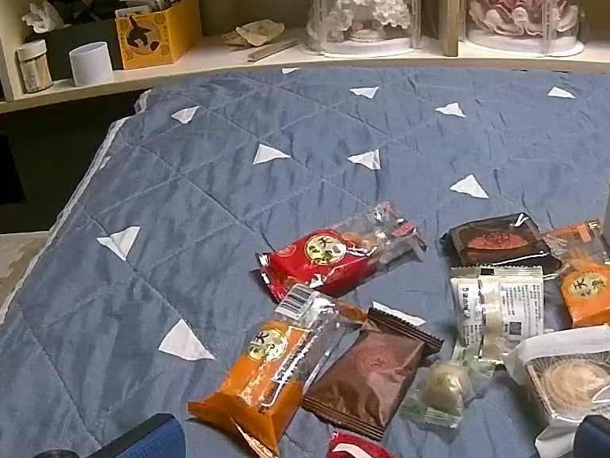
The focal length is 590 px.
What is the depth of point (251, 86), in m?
0.717
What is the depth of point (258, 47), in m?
0.876
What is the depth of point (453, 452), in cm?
32.6
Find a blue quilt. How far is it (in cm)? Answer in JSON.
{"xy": [141, 299], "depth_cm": 41.0}
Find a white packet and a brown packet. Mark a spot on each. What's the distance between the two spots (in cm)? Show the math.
White packet: at (576, 374), depth ≈ 34.2 cm
Brown packet: at (356, 395), depth ≈ 35.4 cm
Difference across the image ≈ 13.4 cm
Depth difference = 35.4 - 34.2 = 1.2 cm
Distance = √(difference across the image² + depth difference²) = √(13.4² + 1.2²) = 13.5 cm
